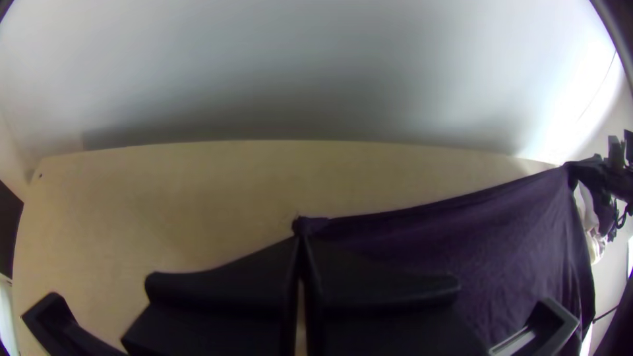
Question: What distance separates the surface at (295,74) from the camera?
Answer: 24.7 centimeters

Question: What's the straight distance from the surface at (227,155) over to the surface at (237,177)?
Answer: 2.3 centimeters

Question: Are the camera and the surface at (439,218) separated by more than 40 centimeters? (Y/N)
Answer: N

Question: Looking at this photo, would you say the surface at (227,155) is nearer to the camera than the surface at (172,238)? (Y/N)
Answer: N

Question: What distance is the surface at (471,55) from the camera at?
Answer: 22.5 centimeters

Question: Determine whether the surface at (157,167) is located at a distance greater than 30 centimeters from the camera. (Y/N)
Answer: N

